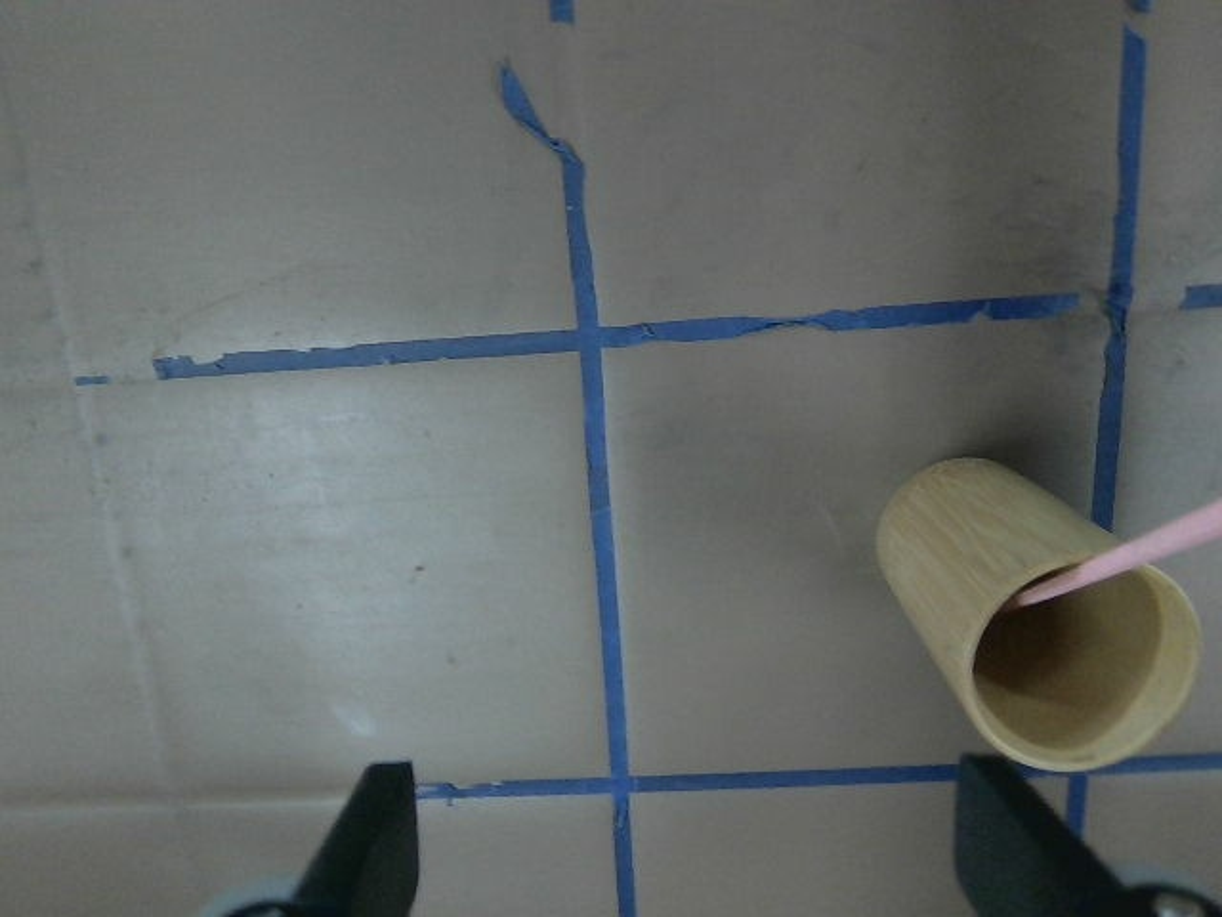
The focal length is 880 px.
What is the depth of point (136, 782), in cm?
48.4
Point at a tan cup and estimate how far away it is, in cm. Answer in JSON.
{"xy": [1072, 679], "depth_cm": 35.0}
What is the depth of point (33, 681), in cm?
47.0
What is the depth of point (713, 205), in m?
0.388
